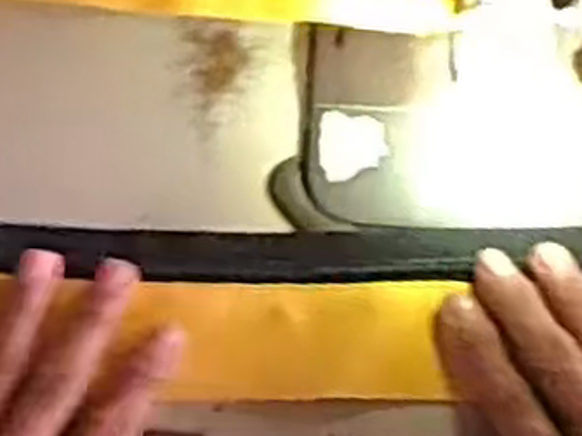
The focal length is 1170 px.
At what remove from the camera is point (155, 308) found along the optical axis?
45.8 cm

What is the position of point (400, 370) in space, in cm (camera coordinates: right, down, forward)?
(4.3, 6.0, 45.5)

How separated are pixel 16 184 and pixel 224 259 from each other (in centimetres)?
9.3

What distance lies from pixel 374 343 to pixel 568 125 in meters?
0.13

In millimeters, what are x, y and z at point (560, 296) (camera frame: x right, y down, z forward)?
(104, 30, 452)

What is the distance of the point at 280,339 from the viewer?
45.8 cm

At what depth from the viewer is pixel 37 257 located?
0.47 meters

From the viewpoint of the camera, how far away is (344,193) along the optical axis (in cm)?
48.4

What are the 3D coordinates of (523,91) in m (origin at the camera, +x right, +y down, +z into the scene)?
(0.098, -0.054, 0.498)

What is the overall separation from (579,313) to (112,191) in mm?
192

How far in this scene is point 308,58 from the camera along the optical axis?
0.50 meters

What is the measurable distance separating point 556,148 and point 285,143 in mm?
114

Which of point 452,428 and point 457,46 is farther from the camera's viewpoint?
point 457,46

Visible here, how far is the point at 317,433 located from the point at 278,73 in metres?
0.15

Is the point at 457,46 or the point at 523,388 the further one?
the point at 457,46

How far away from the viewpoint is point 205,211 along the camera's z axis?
47.7cm

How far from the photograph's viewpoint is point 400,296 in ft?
1.52

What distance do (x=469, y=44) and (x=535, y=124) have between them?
0.04 meters

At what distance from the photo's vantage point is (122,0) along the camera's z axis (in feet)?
1.67

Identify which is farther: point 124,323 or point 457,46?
point 457,46

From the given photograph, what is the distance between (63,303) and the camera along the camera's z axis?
45.8cm
